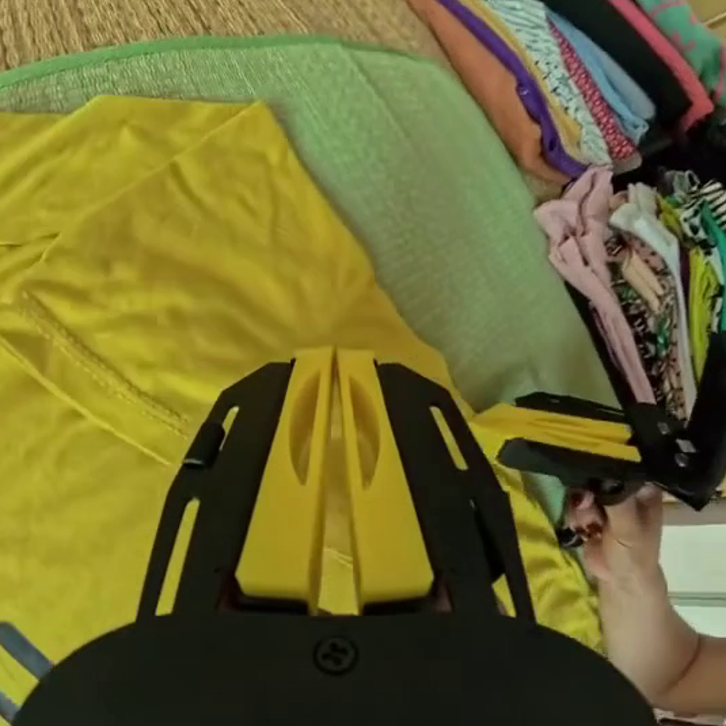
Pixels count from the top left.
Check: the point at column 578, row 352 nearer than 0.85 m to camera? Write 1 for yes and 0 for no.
1
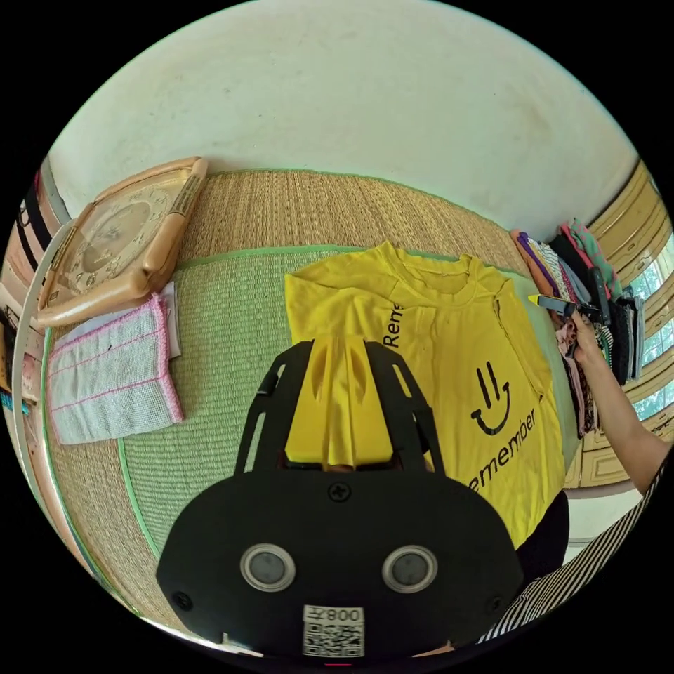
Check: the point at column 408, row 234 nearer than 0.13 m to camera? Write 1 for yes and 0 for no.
0
